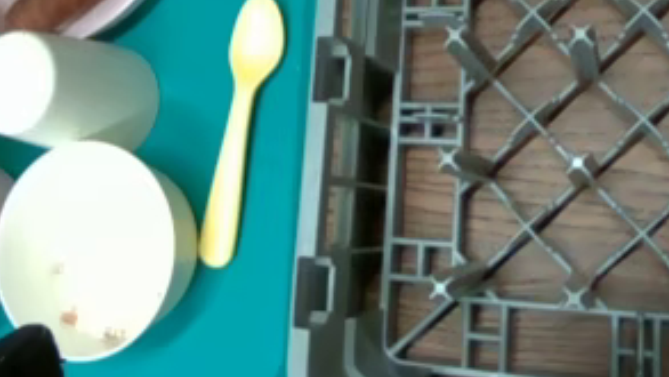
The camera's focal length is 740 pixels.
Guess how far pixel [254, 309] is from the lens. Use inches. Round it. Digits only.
17

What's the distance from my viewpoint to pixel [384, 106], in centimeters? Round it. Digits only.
40

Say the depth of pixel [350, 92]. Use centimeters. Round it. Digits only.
34

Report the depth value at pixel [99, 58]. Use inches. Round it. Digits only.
17

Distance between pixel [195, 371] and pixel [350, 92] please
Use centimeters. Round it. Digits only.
20

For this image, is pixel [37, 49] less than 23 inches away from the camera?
yes

